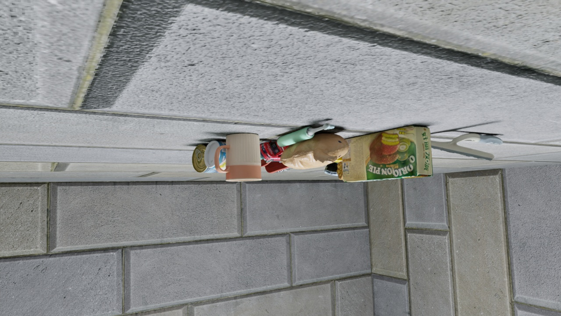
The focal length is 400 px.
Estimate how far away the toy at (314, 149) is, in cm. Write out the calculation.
Edges: (284, 165), (345, 139)
True span across the view ~ 14.9 cm
Span in the image = sqrt((345 - 284)**2 + (165 - 139)**2) = 66 px
Depth = focal length * true span / span in the image = 400 * 14.9 / 66 = 90.3 cm
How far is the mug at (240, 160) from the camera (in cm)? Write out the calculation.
Edges: (237, 133), (237, 181)
True span across the view ~ 11.2 cm
Span in the image = 181 - 133 = 48 px
Depth = focal length * true span / span in the image = 400 * 11.2 / 48 = 93.3 cm
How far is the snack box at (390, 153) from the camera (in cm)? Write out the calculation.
Edges: (338, 165), (431, 157)
True span across the view ~ 22.8 cm
Span in the image = sqrt((431 - 338)**2 + (165 - 157)**2) = 93 px
Depth = focal length * true span / span in the image = 400 * 22.8 / 93 = 98.1 cm
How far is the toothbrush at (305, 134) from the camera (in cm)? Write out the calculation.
Edges: (276, 143), (332, 124)
True span across the view ~ 12.9 cm
Span in the image = sqrt((332 - 276)**2 + (143 - 124)**2) = 59 px
Depth = focal length * true span / span in the image = 400 * 12.9 / 59 = 87.5 cm
